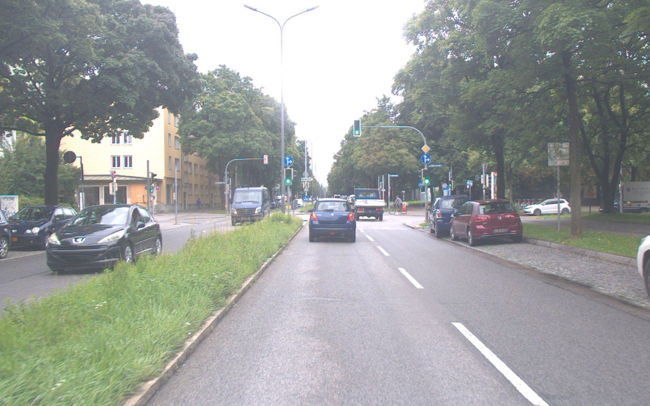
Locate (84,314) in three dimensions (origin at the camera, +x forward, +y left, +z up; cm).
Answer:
(609, 238, -105)

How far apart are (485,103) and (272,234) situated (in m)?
9.90

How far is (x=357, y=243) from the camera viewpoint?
20.7 m

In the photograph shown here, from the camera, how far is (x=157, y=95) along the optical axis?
1197 inches

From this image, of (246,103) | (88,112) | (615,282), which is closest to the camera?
(615,282)

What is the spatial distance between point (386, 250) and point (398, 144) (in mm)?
53226

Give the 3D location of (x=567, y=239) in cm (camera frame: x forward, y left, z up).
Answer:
(1845, -747, -108)

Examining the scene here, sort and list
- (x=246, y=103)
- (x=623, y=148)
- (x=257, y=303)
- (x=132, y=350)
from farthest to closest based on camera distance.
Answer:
1. (x=246, y=103)
2. (x=623, y=148)
3. (x=257, y=303)
4. (x=132, y=350)

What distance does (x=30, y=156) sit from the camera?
41.3 m

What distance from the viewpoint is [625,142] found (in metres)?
35.6

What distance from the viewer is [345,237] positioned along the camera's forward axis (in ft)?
69.7

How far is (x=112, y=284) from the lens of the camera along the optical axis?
731 cm

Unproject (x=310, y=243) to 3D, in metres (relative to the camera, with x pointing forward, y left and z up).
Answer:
(20.48, 0.48, -1.31)

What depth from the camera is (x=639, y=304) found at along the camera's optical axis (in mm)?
9052

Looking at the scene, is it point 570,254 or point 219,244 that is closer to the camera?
point 219,244

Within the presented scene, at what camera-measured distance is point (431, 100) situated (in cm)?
2420

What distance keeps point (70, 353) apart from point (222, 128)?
65.0 metres

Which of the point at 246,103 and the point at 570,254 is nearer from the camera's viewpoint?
the point at 570,254

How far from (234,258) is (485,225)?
11215mm

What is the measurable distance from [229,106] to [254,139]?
21.6 ft

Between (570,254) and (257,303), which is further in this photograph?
(570,254)

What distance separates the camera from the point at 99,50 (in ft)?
79.7

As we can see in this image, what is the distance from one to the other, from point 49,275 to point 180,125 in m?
59.4
